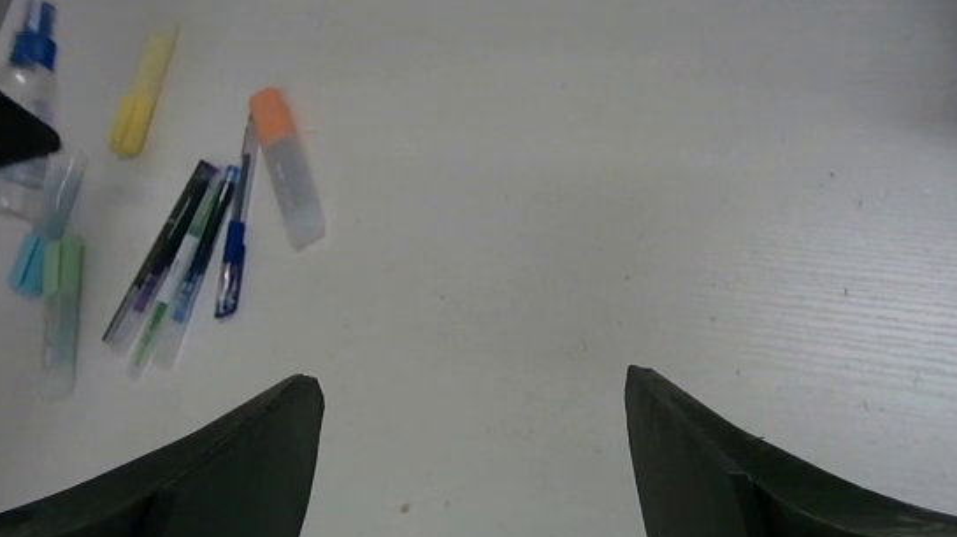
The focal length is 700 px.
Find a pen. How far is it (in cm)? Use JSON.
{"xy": [183, 302], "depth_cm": 45.2}
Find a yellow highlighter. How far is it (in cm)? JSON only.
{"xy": [136, 107], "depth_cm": 51.5}
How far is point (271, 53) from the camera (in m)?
0.495
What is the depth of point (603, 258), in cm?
36.3
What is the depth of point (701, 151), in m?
0.359
